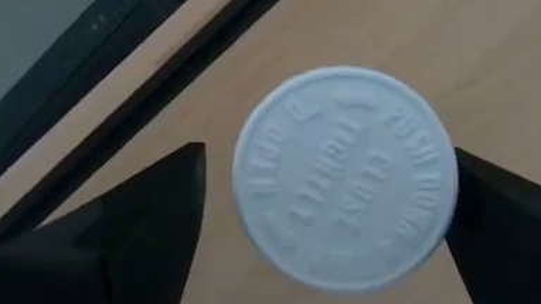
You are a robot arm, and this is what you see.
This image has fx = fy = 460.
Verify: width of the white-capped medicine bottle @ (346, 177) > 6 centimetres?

No.

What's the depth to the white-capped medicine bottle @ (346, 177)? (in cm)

8

